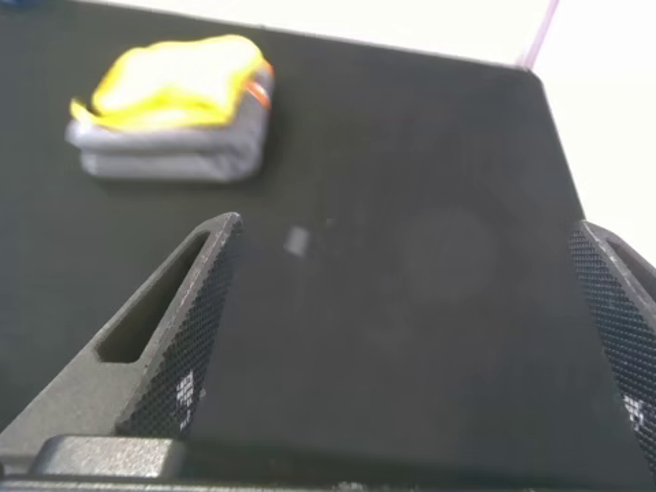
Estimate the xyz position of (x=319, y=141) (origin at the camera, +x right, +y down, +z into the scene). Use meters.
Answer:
(-0.009, -0.119, 0.511)

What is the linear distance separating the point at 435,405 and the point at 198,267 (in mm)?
253

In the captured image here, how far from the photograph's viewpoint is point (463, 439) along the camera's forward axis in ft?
0.962

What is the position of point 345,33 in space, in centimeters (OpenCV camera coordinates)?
(2.8, -33.0, 69.1)

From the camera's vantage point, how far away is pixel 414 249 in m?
0.407

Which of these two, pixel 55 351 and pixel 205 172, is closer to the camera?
pixel 55 351

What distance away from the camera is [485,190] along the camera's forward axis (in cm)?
46.9

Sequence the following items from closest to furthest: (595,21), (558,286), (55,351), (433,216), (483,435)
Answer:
(483,435) → (55,351) → (558,286) → (433,216) → (595,21)

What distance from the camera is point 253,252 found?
39.7 cm

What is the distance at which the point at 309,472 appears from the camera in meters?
0.282

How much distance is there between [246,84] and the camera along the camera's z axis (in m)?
0.467

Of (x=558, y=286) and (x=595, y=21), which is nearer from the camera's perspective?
(x=558, y=286)

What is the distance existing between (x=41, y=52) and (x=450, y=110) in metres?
0.535

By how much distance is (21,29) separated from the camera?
640mm

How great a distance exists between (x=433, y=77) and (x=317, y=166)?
27.5cm

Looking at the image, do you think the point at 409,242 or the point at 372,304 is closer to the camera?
the point at 372,304

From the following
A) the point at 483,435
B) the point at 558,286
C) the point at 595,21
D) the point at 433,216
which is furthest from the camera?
the point at 595,21

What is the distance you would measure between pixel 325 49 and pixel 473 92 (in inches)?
8.93

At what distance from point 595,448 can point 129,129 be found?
45.6 cm

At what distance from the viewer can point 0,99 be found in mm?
530

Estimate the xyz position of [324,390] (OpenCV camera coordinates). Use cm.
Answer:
(-0.2, 10.2, 31.5)

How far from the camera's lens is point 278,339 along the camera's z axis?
0.339 m

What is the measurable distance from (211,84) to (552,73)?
482 mm
